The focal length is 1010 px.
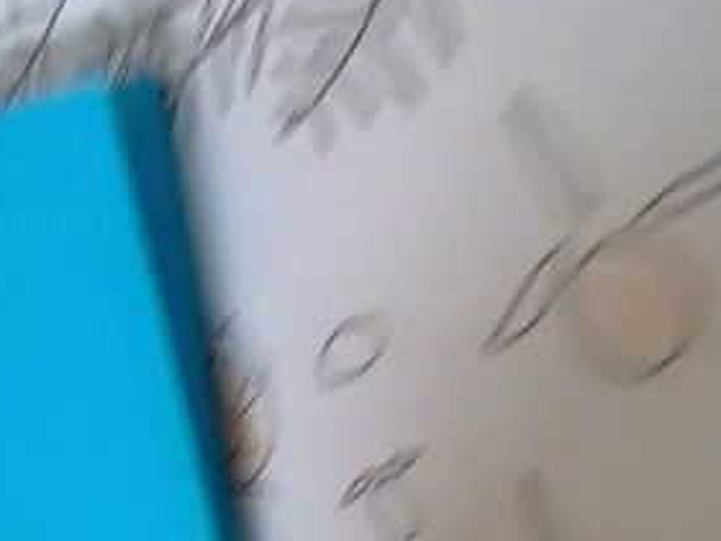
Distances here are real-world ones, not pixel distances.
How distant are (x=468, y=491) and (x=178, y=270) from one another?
0.035m

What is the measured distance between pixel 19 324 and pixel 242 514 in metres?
0.032

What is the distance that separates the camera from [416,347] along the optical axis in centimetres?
7.9

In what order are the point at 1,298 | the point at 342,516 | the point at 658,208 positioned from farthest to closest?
the point at 1,298 → the point at 342,516 → the point at 658,208

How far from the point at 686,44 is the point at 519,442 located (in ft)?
0.098

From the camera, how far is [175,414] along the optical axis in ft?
0.310

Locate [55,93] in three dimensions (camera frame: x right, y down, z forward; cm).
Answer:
(-3.2, -1.8, 10.7)

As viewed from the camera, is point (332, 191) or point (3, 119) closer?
point (332, 191)

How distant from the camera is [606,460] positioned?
70 millimetres

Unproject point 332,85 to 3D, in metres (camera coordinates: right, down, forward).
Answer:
(-0.002, -0.014, 0.081)

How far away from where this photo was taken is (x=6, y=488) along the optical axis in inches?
4.61

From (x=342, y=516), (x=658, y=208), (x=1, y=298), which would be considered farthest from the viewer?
(x=1, y=298)

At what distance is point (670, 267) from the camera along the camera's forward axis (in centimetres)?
6.5

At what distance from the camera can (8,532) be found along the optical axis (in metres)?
0.119

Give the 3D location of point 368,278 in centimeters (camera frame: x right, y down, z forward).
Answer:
(0.1, 0.1, 8.2)

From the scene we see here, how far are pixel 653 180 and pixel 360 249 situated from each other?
0.025 meters

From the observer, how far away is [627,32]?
0.213 ft

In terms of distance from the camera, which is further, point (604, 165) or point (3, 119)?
point (3, 119)

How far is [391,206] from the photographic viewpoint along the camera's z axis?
7.9 centimetres

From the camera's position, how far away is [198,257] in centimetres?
9.5
